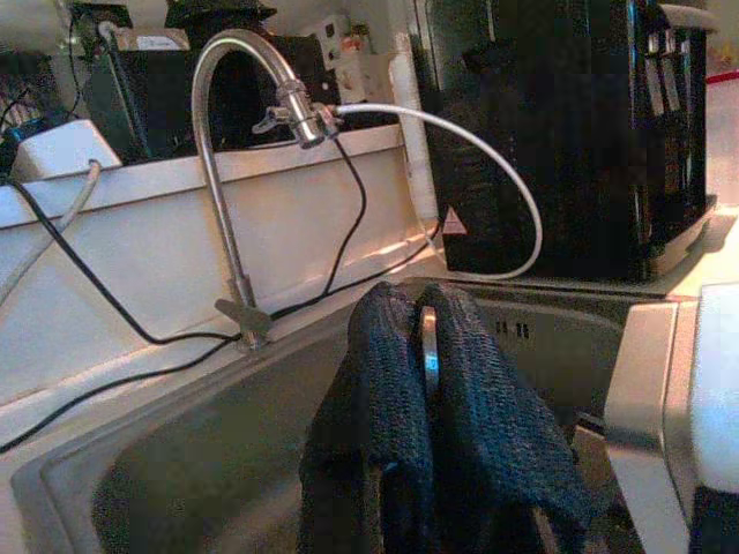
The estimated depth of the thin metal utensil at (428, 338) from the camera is 0.07 meters.
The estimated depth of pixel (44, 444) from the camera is 0.43 meters.
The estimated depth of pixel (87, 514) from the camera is 0.34 meters.
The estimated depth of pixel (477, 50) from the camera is 0.57 meters.
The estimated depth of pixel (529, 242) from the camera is 0.61 meters.
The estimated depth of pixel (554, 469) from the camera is 0.06 meters.
